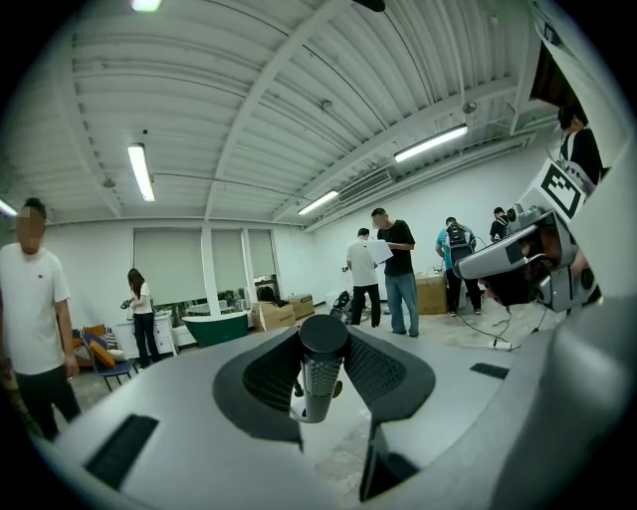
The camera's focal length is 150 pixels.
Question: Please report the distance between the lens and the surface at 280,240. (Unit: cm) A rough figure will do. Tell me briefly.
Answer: From the viewpoint of this photo, the surface at 280,240 is 412 cm away.

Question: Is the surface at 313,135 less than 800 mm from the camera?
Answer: No.

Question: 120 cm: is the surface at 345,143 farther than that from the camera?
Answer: Yes.

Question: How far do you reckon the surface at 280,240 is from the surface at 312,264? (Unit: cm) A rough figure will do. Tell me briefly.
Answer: Measured point to point, the surface at 280,240 and the surface at 312,264 are 128 cm apart.

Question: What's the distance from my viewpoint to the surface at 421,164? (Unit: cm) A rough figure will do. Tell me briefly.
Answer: The z-distance from the camera to the surface at 421,164 is 254 cm.

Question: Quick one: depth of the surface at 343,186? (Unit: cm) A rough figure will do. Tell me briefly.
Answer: From the lens, the surface at 343,186 is about 295 cm away.

